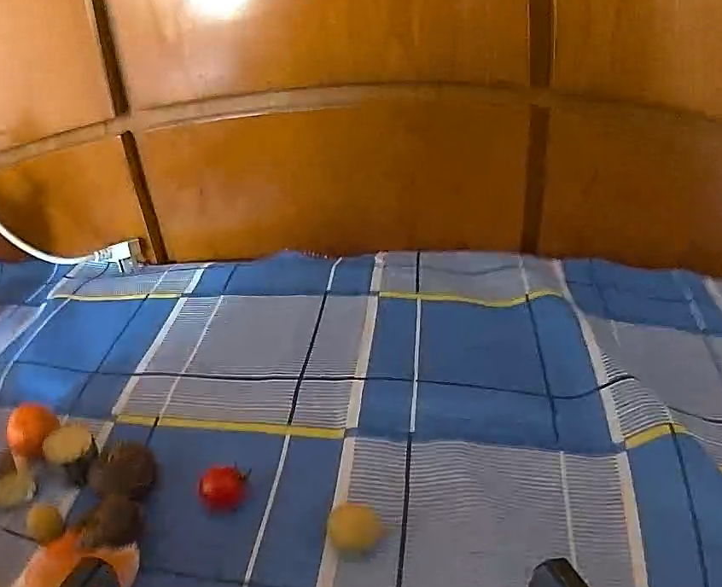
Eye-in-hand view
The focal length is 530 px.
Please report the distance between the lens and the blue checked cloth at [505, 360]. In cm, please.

I'd say 36 centimetres.

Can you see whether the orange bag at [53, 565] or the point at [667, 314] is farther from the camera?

The point at [667, 314] lies farther out.

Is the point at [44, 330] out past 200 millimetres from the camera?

yes

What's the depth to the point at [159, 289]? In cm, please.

Depth: 48 centimetres.

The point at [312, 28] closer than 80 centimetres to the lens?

yes

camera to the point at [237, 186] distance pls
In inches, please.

The depth is 20 inches.

